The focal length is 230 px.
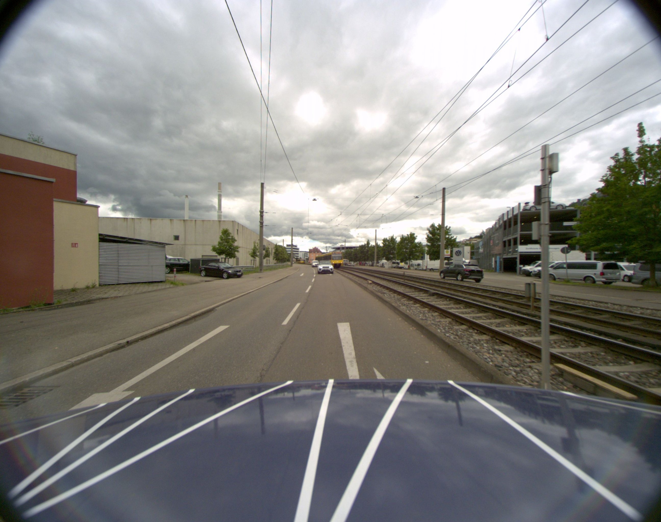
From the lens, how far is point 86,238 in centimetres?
1058

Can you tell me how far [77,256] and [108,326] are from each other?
7.42m

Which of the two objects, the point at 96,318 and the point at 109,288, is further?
the point at 109,288

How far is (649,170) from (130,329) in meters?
26.4

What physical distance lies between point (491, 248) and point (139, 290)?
174 ft

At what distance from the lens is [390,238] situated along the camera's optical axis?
61.4 m

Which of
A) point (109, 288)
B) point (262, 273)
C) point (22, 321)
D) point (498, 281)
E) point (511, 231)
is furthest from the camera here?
point (511, 231)

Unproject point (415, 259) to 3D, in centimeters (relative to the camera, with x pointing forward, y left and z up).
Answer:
(4802, -1719, 94)

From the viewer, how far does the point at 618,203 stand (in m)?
14.3

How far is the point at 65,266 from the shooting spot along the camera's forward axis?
10.1m

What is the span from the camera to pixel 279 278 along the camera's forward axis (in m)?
21.6

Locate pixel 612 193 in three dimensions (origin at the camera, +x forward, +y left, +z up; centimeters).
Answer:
(1414, -1709, 428)

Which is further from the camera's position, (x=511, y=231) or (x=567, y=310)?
(x=511, y=231)

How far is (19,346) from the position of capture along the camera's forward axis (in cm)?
448

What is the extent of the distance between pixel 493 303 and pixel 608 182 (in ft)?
49.0

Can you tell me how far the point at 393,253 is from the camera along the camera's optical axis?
60.2 m

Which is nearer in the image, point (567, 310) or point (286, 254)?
point (567, 310)

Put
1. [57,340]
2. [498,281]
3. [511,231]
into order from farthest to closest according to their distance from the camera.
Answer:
[511,231] → [498,281] → [57,340]

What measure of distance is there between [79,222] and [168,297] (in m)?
5.20

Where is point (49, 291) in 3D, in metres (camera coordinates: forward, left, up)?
(7.37, 8.96, -0.89)

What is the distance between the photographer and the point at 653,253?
42.1 ft

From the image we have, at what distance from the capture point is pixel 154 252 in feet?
42.6

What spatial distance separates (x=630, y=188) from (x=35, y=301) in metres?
27.8
